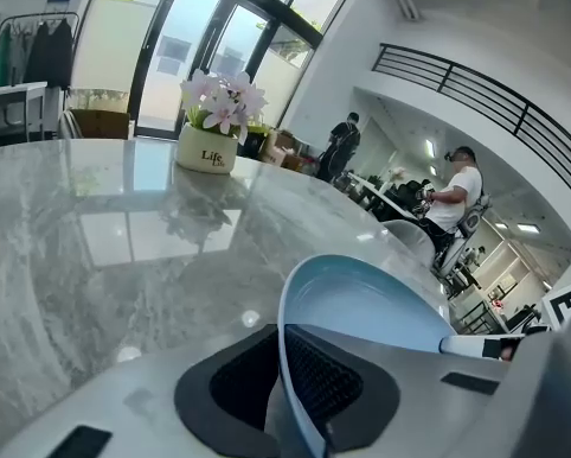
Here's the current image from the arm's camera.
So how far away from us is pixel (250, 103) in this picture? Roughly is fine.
The depth is 0.27 meters.
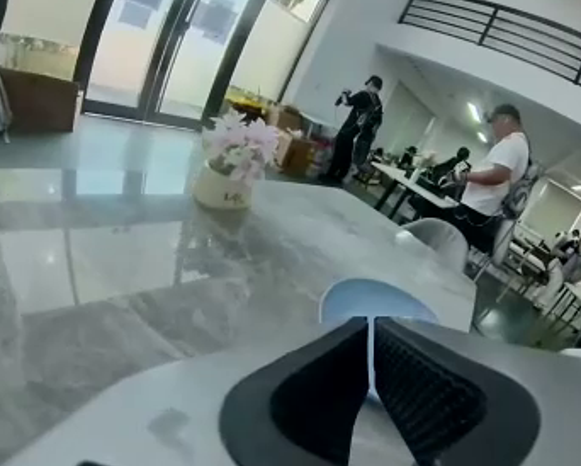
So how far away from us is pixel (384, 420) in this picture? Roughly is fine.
The depth is 0.26 meters.
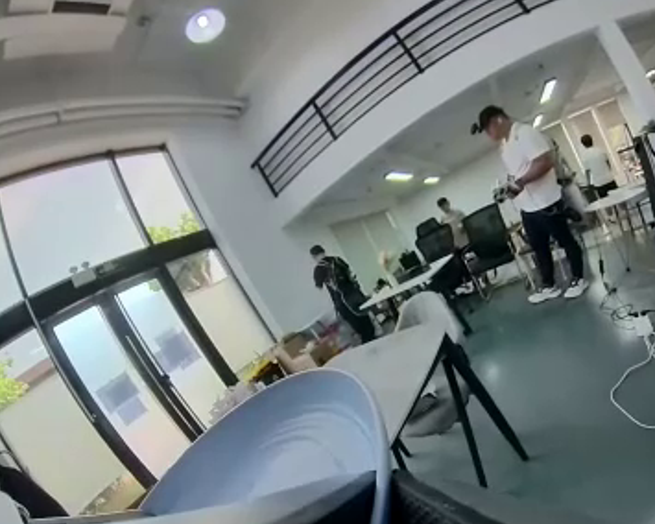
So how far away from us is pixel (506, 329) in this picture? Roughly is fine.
The depth is 1.90 meters.
